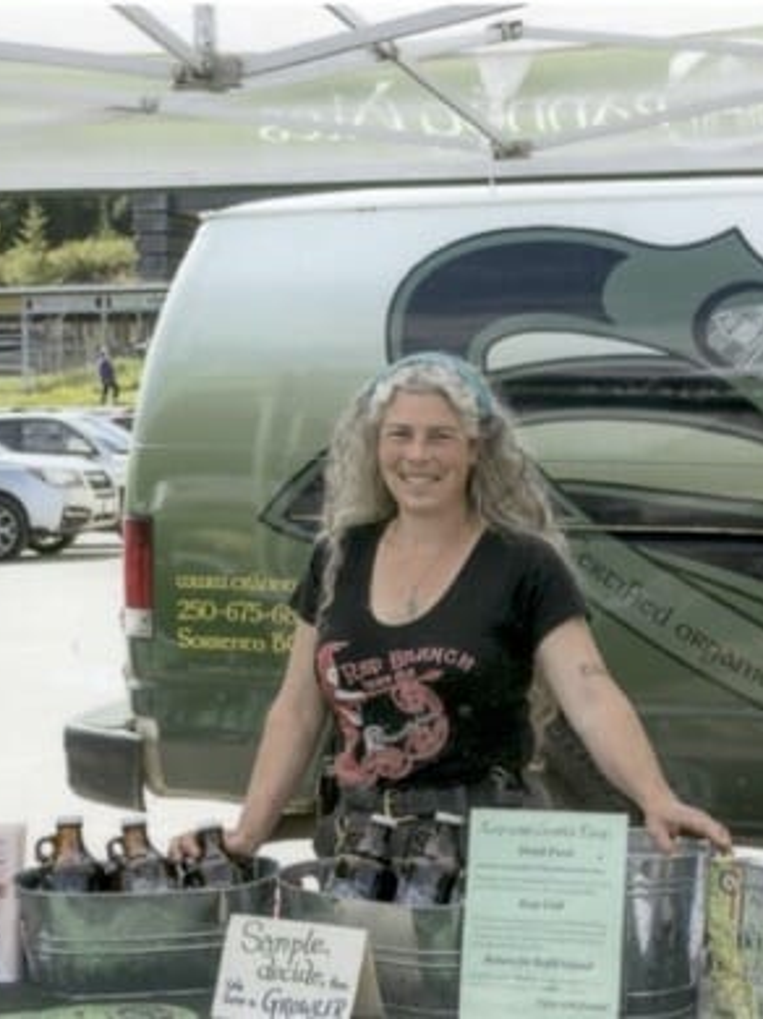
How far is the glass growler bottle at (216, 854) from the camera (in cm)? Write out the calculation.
Edges: (184, 869), (246, 869)
Real size ≈ 8.6 cm
Apparent size = 246 - 184 = 62 px
Focal length ≈ 1930 px
Distance = focal length · real size / apparent size = 1930 · 8.6 / 62 = 267.7 cm
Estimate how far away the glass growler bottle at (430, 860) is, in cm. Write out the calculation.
Edges: (437, 812), (436, 905)
Real size ≈ 11.7 cm
Apparent size = √((437 - 436)² + (905 - 812)²) = 93 px
Distance = focal length · real size / apparent size = 1930 · 11.7 / 93 = 242.8 cm
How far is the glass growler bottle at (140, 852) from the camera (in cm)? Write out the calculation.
Edges: (141, 819), (141, 892)
Real size ≈ 9.8 cm
Apparent size = 892 - 819 = 73 px
Distance = focal length · real size / apparent size = 1930 · 9.8 / 73 = 259.1 cm
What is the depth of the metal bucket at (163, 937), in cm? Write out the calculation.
Edges: (21, 919), (274, 907)
Real size ≈ 33.3 cm
Apparent size = √((274 - 21)² + (919 - 907)²) = 253 px
Distance = focal length · real size / apparent size = 1930 · 33.3 / 253 = 254.0 cm
